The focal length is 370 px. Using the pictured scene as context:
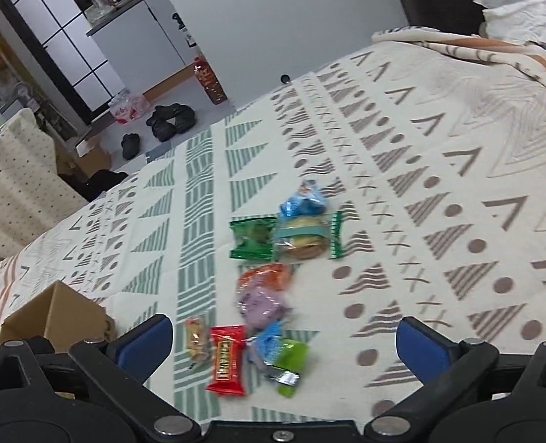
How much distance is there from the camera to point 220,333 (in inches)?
12.82

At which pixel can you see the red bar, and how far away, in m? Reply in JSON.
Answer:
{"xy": [226, 359], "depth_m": 0.302}

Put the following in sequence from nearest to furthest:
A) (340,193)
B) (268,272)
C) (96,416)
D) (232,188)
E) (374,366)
1. (96,416)
2. (374,366)
3. (268,272)
4. (340,193)
5. (232,188)

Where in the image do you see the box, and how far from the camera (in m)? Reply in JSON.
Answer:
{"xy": [57, 315], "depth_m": 0.329}

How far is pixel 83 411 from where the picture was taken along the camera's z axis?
0.055m

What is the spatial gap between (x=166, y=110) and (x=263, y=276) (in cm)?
192.6

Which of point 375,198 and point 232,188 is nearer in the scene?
point 375,198

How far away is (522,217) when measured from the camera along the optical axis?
26.7 cm

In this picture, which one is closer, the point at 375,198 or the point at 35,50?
the point at 375,198

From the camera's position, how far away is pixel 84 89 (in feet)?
9.665

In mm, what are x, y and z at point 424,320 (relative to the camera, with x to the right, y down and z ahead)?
(116, 76, 260)

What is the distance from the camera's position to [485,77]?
0.358 m

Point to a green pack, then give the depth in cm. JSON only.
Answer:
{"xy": [252, 238], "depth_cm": 38.2}

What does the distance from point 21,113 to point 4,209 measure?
336 millimetres

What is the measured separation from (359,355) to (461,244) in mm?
127

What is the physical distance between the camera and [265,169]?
19.99 inches

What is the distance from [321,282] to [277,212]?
0.121 metres

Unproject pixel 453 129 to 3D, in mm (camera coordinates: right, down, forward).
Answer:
(205, -106, 377)

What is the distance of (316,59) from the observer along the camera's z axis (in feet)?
5.046

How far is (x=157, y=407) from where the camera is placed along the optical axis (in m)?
0.061
